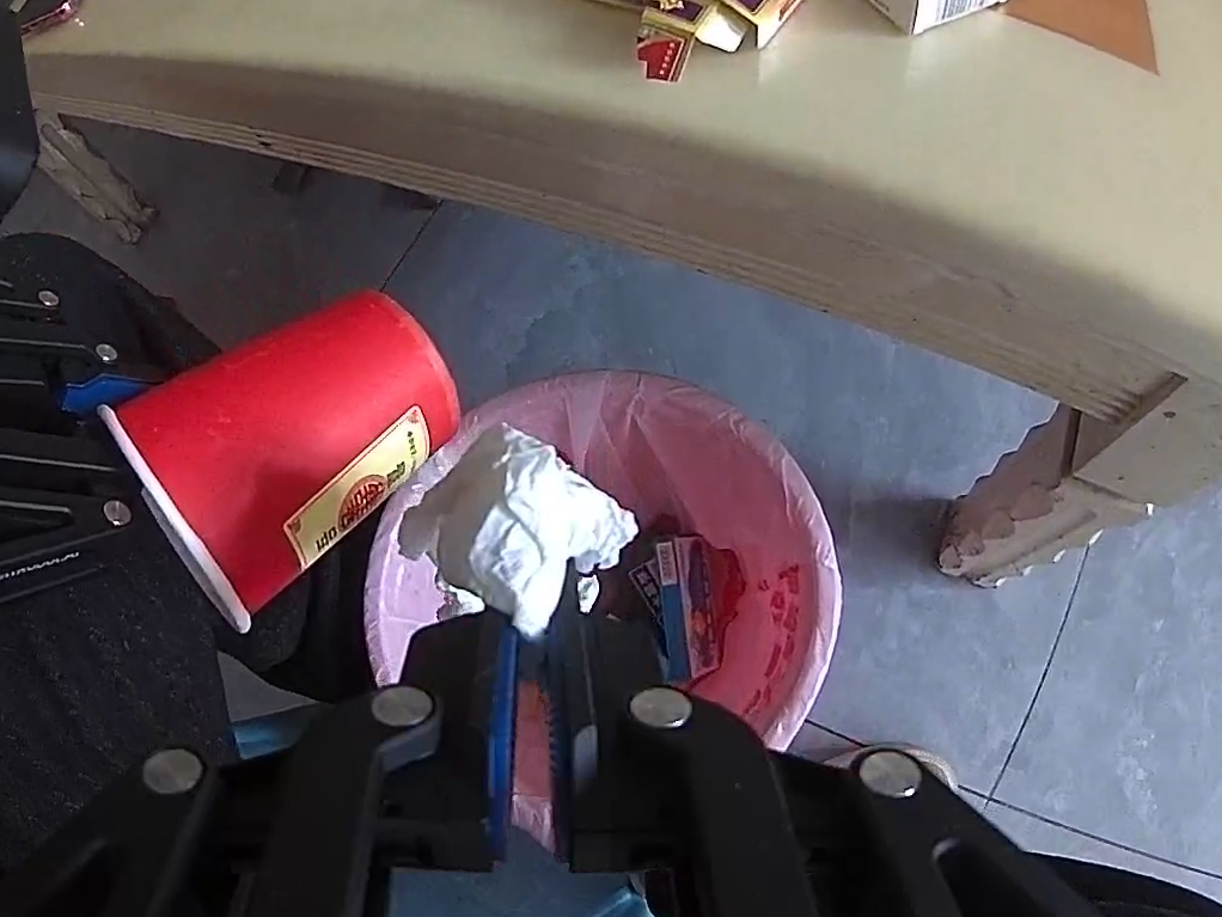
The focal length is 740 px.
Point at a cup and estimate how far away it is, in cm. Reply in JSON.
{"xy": [289, 459], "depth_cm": 16.7}
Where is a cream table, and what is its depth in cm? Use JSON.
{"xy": [780, 148], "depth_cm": 22.6}
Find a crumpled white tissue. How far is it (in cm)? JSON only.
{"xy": [517, 519], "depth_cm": 11.2}
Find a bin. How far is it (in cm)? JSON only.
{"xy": [780, 531], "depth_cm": 38.5}
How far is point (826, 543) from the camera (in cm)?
34.9
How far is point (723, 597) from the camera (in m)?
0.525
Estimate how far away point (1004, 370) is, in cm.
27.3
